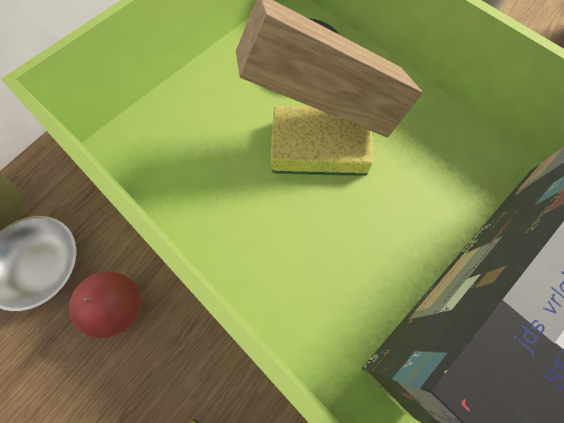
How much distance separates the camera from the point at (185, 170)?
0.442 meters
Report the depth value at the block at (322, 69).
0.323 meters
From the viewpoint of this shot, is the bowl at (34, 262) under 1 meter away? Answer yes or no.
yes
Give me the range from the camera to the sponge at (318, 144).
0.412 meters
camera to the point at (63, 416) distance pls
0.354 meters
